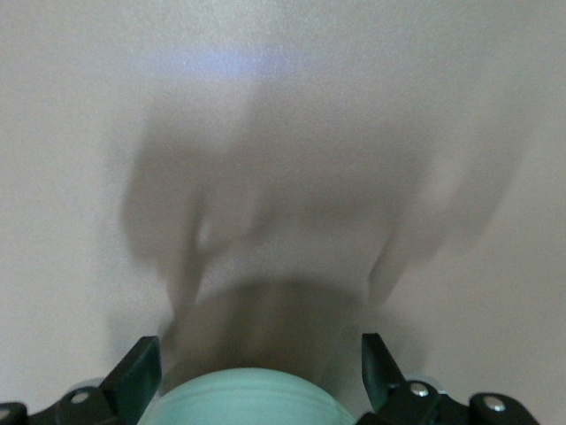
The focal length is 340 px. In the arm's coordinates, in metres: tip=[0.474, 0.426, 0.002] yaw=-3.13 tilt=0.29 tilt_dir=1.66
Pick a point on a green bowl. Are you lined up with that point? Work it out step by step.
Green bowl: at (233, 396)
Going straight down, the gripper lands at: (262, 338)
Error right in the picture ≈ -0.011 m
Error up in the picture ≈ 0.000 m
Picture right, in the arm's axes = (cos(yaw), sin(yaw)) = (cos(-3.13), sin(-3.13)) = (-1.000, -0.012)
Picture up, in the arm's axes = (-sin(yaw), cos(yaw)) = (0.012, -1.000)
Move = error right * picture right + error up * picture up = -0.011 * (-1.000, -0.012) + 0.000 * (0.012, -1.000) = (0.011, 0.000) m
Goal = tip + move = (0.474, 0.426) + (0.011, 0.000) = (0.485, 0.426) m
Length of the move = sqrt(0.011^2 + 0.000^2) = 0.011 m
Lined up (within 0.02 m)? 0.011 < 0.02, so yes
